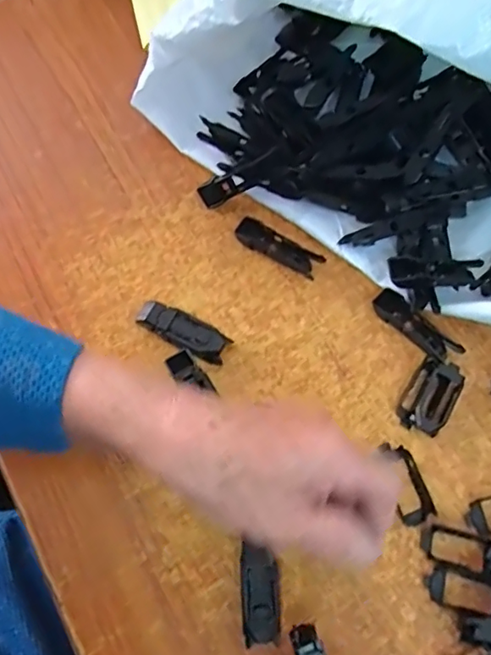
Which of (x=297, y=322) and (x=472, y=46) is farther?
(x=297, y=322)

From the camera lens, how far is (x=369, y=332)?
0.37 meters

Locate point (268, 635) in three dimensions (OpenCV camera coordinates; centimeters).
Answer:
(1.3, 17.5, 29.9)

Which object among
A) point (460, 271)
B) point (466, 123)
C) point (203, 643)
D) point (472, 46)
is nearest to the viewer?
point (472, 46)

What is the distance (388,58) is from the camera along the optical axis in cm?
43.1

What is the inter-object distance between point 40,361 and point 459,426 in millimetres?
267

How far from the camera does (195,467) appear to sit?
0.23 m

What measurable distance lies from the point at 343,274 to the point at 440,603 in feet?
0.73

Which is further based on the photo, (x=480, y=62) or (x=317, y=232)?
(x=317, y=232)

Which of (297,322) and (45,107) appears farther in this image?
(45,107)

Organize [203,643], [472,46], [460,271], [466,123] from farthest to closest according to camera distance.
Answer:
1. [466,123]
2. [460,271]
3. [203,643]
4. [472,46]

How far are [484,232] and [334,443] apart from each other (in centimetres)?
23.5

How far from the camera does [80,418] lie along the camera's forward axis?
0.23m

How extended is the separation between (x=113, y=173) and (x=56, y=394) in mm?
235

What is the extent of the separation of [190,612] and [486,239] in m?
0.33

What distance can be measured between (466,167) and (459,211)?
32 millimetres

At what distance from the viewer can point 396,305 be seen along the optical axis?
37.0 cm

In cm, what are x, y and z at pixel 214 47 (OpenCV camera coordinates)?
(-2.5, -22.9, 43.1)

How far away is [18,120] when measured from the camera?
0.43 metres

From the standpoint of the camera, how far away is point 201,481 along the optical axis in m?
0.23

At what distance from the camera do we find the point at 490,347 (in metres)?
0.37

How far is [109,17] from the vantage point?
1.495 ft

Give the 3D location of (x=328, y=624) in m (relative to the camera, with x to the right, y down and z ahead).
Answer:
(0.049, 0.175, 0.309)
